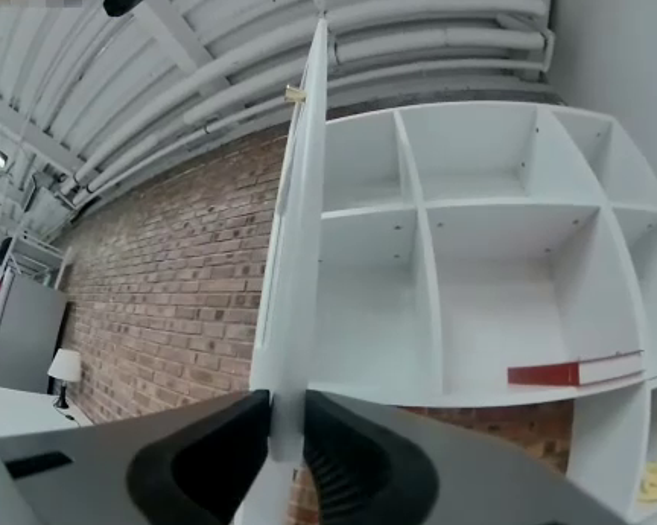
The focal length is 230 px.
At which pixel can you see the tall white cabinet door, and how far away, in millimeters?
(303,238), 118 millimeters

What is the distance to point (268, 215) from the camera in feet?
3.003

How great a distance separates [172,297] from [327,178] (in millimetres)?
826

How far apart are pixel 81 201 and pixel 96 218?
0.284m

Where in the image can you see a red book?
(580,373)

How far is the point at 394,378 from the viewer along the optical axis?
19.93 inches

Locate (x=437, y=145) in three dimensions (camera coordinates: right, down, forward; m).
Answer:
(0.314, -0.330, 0.608)

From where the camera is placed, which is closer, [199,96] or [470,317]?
[470,317]

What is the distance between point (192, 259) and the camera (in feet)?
3.058

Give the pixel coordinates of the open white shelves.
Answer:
(508,270)

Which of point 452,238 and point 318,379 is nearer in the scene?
point 452,238

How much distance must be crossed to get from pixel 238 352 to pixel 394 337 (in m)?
0.503

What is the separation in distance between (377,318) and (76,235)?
10.609 ft

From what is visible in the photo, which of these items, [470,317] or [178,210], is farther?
[178,210]

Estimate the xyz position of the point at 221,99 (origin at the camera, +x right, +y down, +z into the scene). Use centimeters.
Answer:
(-53.2, -88.5, 100.6)

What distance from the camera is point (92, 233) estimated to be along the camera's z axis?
1515mm

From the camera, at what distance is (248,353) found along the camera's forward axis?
68.5 centimetres

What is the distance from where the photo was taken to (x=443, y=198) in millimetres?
668

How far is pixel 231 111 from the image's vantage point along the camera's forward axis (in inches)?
44.84

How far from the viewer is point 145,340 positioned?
813mm
